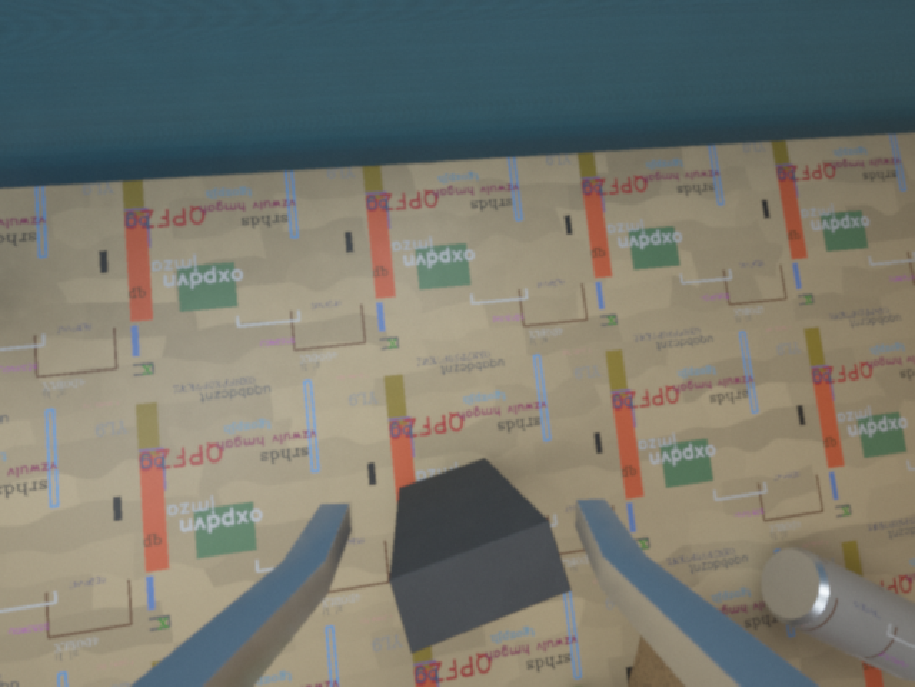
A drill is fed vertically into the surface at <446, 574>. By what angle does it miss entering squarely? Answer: 0°
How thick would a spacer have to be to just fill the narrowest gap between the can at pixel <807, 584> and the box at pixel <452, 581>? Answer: 260 mm
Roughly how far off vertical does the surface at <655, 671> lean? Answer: 0°
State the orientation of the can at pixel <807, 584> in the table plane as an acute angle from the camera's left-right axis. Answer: 26°
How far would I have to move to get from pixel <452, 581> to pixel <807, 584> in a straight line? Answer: 354 mm
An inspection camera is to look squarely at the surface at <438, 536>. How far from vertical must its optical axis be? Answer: 90°
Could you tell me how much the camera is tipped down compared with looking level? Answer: 82°
